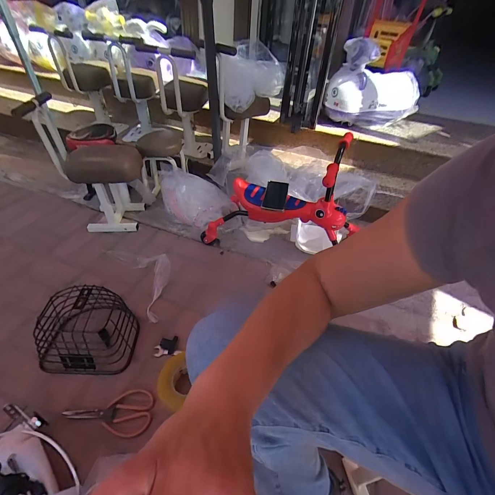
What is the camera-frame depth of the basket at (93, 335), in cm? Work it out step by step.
Edge pixels: (33, 330), (140, 329)
Actual size across the line of sight ≈ 29.1 cm
Size in the image = √((140 - 33)² + (330 - 329)²) = 107 px
Focal length ≈ 290 px
Distance from the camera = focal length × actual size / size in the image = 290 × 29.1 / 107 = 78.9 cm
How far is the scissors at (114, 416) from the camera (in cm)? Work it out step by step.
Edge pixels: (66, 417), (150, 391)
Actual size across the line of sight ≈ 20.8 cm
Size in the image = √((150 - 66)² + (417 - 391)²) = 88 px
Distance from the camera = focal length × actual size / size in the image = 290 × 20.8 / 88 = 68.5 cm
